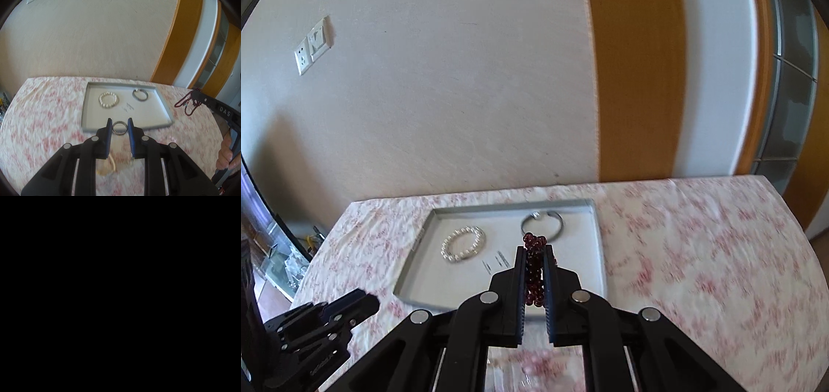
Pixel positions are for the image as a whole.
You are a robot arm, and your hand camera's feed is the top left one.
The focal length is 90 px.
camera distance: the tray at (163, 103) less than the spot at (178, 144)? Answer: No.
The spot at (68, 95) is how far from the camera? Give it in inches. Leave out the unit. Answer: 11.9
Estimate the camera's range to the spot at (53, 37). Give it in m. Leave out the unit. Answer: 0.243
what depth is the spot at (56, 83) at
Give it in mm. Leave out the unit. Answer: 335
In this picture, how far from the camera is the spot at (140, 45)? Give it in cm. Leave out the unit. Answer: 34.6
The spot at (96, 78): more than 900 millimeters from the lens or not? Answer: No.
